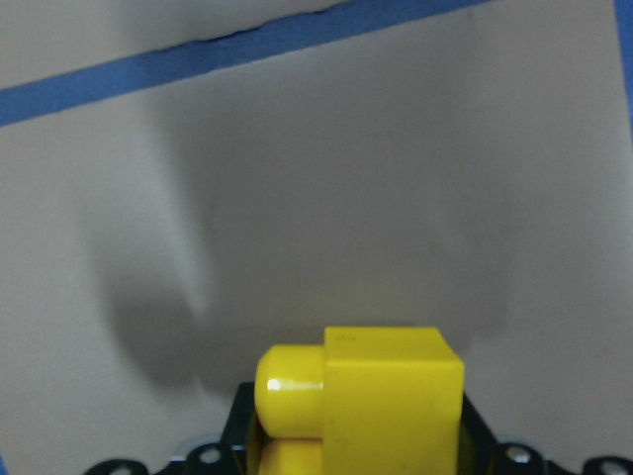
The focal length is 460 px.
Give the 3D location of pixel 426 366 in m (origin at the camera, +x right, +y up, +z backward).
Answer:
(0.028, -0.033, -0.120)

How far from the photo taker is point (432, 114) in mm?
147

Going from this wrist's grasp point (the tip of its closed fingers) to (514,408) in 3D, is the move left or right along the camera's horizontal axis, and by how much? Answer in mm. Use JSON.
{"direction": "right", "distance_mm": 58}

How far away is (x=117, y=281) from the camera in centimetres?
14.8

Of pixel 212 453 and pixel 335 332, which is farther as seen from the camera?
pixel 335 332

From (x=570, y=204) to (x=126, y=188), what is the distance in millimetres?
146

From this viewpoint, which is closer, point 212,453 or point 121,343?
point 212,453

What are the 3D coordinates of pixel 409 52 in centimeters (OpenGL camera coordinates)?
(2.8, 5.8, -14.3)

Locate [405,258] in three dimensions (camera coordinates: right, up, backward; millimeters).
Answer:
(29, -6, -154)

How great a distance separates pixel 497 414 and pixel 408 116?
110 mm

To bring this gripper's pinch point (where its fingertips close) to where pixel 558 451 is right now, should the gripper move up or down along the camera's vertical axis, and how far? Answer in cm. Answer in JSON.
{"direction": "down", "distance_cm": 2.1}

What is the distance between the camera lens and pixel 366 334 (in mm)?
141

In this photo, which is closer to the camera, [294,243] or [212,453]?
[212,453]

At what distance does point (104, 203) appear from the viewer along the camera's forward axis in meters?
0.144

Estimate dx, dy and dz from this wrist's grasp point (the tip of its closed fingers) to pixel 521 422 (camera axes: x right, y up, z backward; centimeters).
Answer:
(6.1, -0.9, -0.6)

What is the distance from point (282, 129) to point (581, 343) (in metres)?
0.129

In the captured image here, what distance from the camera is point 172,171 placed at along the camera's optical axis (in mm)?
144

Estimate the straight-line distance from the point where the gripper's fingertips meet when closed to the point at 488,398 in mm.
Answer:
48

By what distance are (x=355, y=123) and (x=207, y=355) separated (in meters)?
0.091

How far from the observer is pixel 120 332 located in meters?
0.151

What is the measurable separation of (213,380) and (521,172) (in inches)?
4.91

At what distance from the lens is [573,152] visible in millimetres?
152

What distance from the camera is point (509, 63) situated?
0.146 m

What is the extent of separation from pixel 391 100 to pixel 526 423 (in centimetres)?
12.5

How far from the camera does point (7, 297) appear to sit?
146mm
